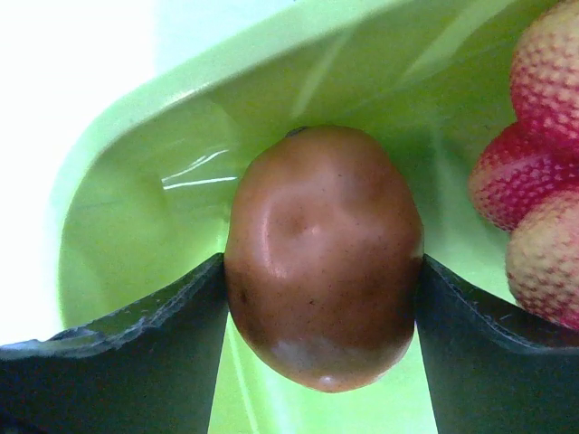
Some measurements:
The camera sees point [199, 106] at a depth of 9.6 cm.
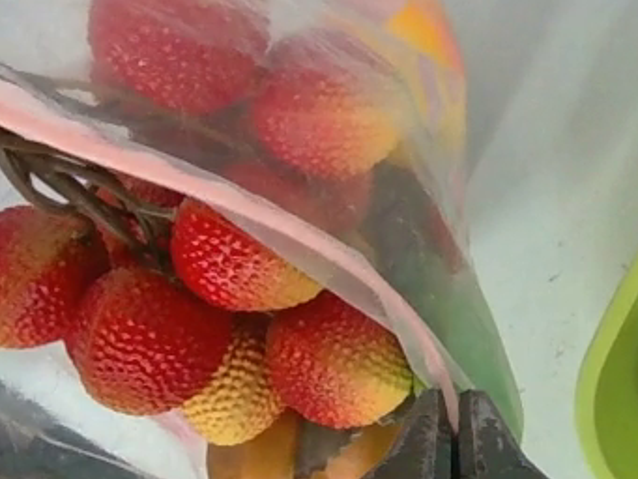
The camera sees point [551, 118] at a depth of 40.8 cm.
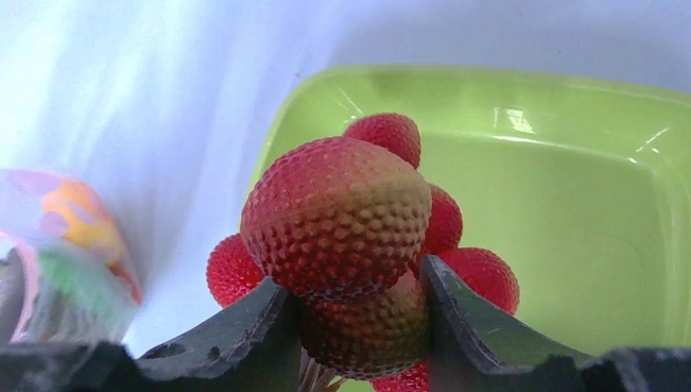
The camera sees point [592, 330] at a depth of 34.1 cm.
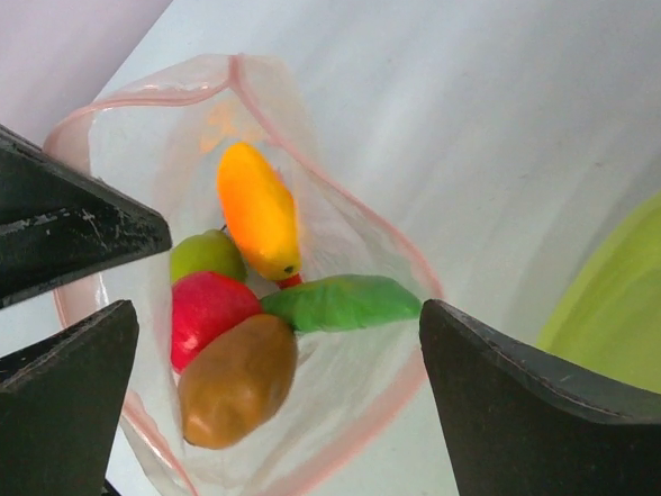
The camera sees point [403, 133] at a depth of 46.5 cm.
